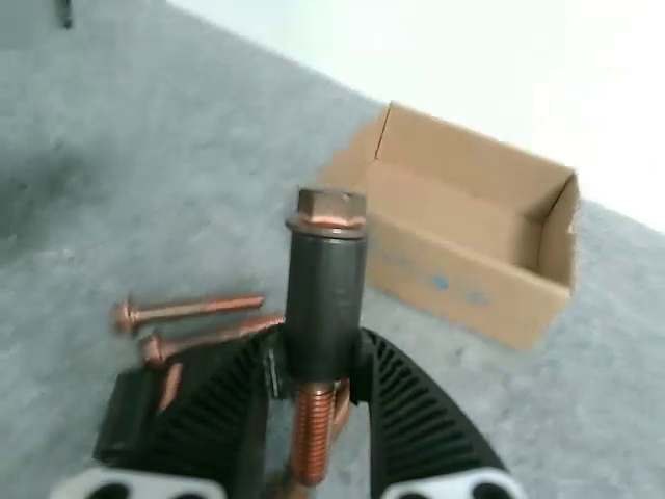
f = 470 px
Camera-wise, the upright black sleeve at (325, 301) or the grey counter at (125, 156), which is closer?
The closer one is the upright black sleeve.
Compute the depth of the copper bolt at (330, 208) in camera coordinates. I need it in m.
The camera is 0.102 m from the copper bolt at (330, 208).
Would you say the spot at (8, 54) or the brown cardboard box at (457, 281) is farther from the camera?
I'd go with the spot at (8, 54).
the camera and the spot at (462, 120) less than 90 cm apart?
yes
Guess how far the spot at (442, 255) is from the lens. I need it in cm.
That's 24.4 cm.
